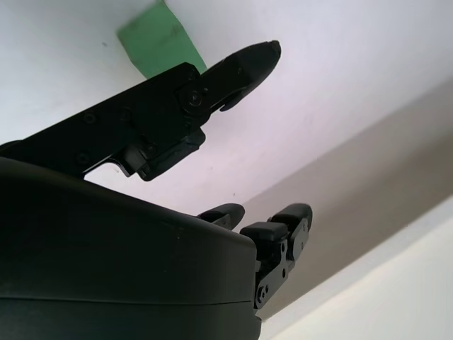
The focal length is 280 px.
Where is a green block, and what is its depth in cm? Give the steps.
Location: (154, 39)
Opposite edges: (134, 65), (186, 33)
Size in pixels = sqrt((186 - 134)**2 + (65 - 33)**2) = 61 px
Physical size ~ 4.9 cm
Distance from the camera = focal length * physical size / size in pixels = 280 * 4.9 / 61 = 22.5 cm
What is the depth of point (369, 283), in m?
0.642
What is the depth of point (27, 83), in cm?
23.3
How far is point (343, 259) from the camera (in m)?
0.689
